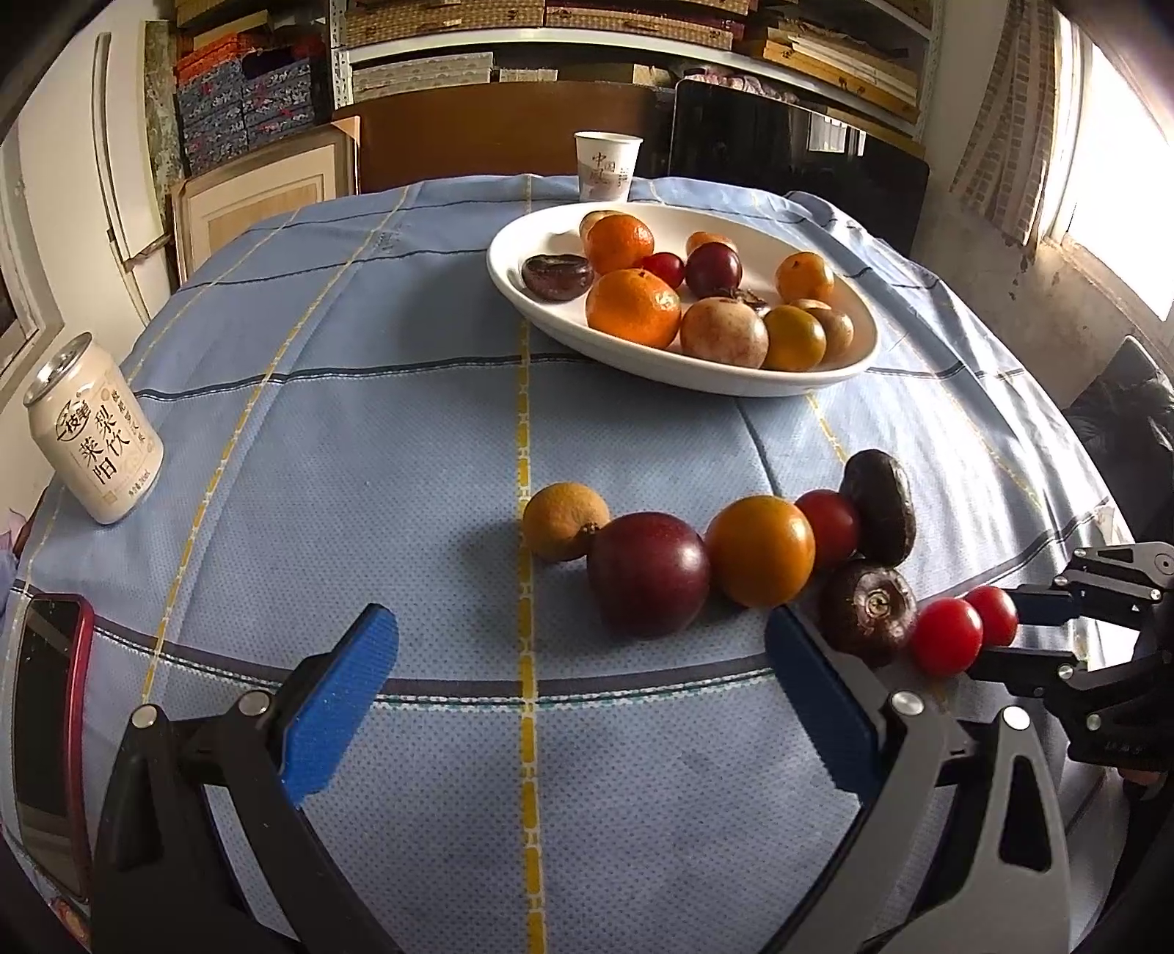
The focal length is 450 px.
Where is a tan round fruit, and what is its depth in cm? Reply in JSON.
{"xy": [566, 519], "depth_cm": 14.6}
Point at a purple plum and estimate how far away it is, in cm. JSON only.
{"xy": [650, 574], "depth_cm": 12.5}
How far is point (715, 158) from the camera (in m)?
1.939
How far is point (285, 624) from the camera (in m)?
0.133
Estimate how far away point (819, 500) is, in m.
0.153
